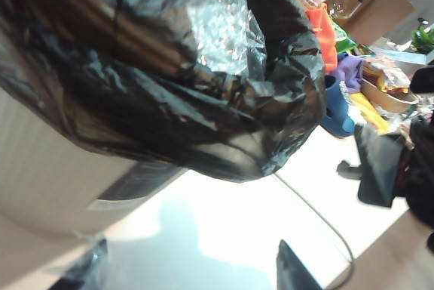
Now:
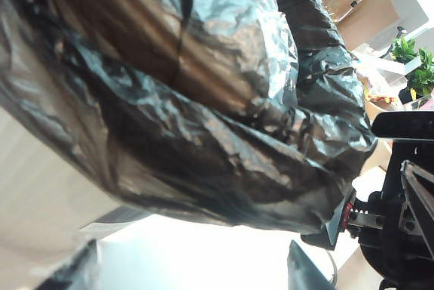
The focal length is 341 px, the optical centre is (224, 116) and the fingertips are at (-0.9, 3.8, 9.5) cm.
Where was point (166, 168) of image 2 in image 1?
[114, 118]
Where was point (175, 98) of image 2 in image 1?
[114, 63]
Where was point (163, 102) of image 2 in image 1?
[103, 66]
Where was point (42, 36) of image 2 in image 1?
[15, 27]
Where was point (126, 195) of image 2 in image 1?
[85, 141]
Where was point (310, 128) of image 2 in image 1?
[242, 88]
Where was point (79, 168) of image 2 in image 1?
[44, 118]
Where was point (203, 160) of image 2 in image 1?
[138, 108]
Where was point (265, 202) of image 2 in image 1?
[198, 143]
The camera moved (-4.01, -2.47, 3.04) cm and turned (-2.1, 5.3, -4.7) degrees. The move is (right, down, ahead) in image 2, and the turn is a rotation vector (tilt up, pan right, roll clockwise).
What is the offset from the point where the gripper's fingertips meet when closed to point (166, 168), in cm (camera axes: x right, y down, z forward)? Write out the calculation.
In image 1: (114, 118)
Lens distortion: small
Without the rotation = (114, 118) rotated by (2.1, -5.3, 4.7) degrees = (79, 95)
Parallax in x = 79 − 166 = -87 px
Pixels from centre = 79 − 224 = -145 px
Depth = (focal length × move right − pixels from centre × move ahead) ÷ parallax = (341 × (-4.01) − (-145) × 3.04) ÷ (-87) = (-1367.41 − (-440.8)) ÷ (-87) = -926.61 ÷ (-87) = 10.7 cm
Right of the camera = (x − centre x) × depth ÷ focal length = (166 − 224) × 10.7 ÷ 341 = -1.8 cm
Down from the camera = (y − centre y) × depth ÷ focal length = (168 − 116) × 10.7 ÷ 341 = 1.6 cm
Offset = (right, down, depth) − fingertips = (-1.8, 1.6, 10.7) − (-0.9, 3.8, 9.5) = (-0.9, -2.2, 1.2) cm
Between the fingers? no
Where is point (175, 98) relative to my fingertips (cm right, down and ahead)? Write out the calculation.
In image 1: (114, 63)
Lens distortion: small
Without the rotation = (114, 63) rotated by (2.1, -5.3, 4.7) degrees = (83, 37)
Parallax in x = 83 − 175 = -92 px
Pixels from centre = 83 − 224 = -141 px
Depth = (focal length × move right − pixels from centre × move ahead) ÷ parallax = (341 × (-4.01) − (-141) × 3.04) ÷ (-92) = (-1367.41 − (-428.64)) ÷ (-92) = -938.77 ÷ (-92) = 10.2 cm
Right of the camera = (x − centre x) × depth ÷ focal length = (175 − 224) × 10.2 ÷ 341 = -1.5 cm
Down from the camera = (y − centre y) × depth ÷ focal length = (98 − 116) × 10.2 ÷ 341 = -0.5 cm
Offset = (right, down, depth) − fingertips = (-1.5, -0.5, 10.2) − (-0.9, 3.8, 9.5) = (-0.6, -4.3, 0.7) cm
Between the fingers? no
